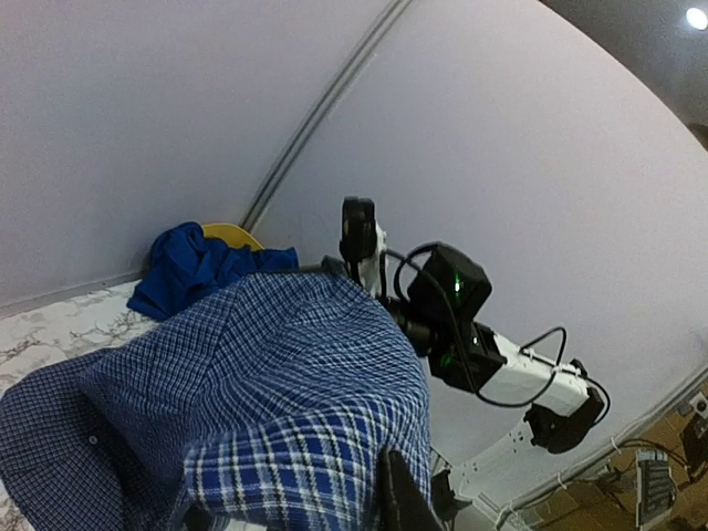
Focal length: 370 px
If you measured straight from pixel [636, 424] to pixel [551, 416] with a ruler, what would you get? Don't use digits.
forty-one centimetres
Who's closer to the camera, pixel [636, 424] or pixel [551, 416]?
pixel [551, 416]
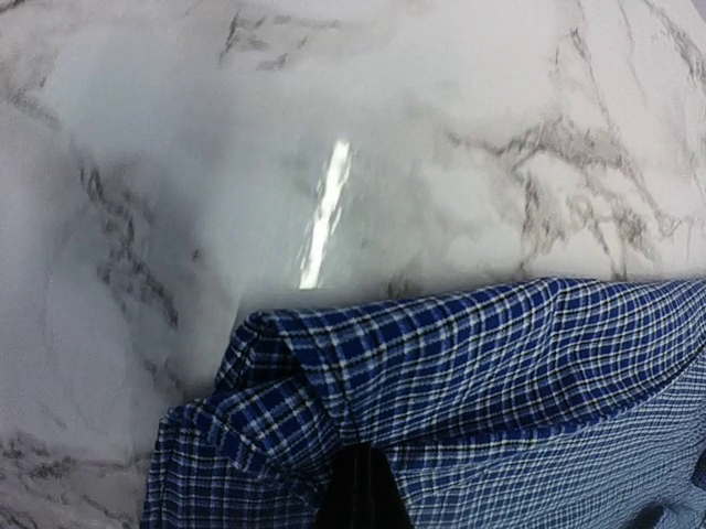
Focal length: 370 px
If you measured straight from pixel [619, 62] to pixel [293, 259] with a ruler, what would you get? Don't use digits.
sixteen centimetres
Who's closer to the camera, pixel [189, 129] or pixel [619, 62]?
pixel [189, 129]
